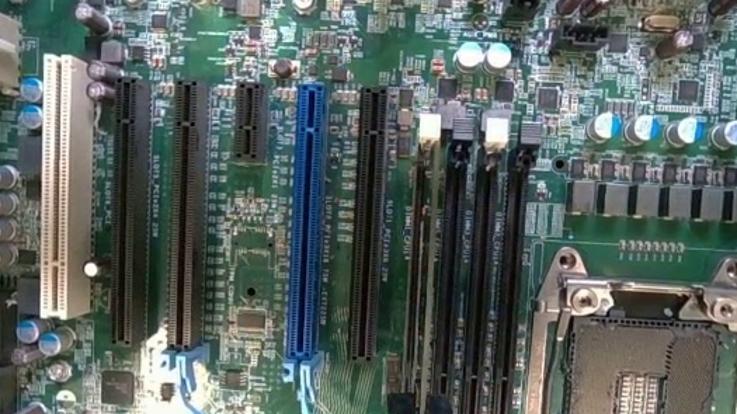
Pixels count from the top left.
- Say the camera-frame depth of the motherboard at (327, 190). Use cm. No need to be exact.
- Around 19 centimeters.
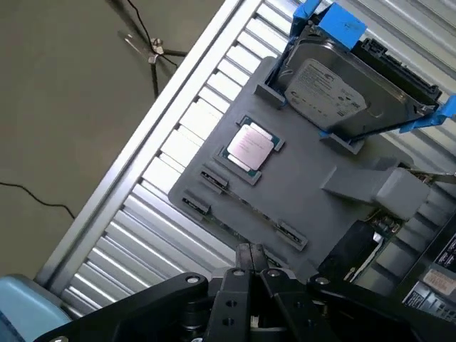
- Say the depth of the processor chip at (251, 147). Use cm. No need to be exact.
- Around 31 centimeters.
